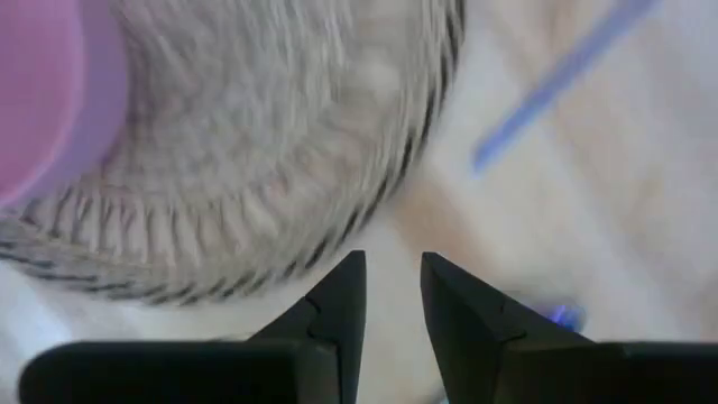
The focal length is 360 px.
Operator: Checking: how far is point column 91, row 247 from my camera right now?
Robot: roughly 0.224 metres
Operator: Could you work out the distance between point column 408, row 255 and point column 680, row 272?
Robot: roughly 0.159 metres
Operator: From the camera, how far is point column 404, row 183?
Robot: roughly 0.215 metres
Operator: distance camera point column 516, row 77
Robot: roughly 0.208 metres
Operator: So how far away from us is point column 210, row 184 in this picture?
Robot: roughly 0.217 metres
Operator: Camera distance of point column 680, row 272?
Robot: roughly 0.211 metres
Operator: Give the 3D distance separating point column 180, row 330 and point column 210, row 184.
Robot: roughly 0.093 metres
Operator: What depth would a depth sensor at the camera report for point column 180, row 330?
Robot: roughly 0.225 metres
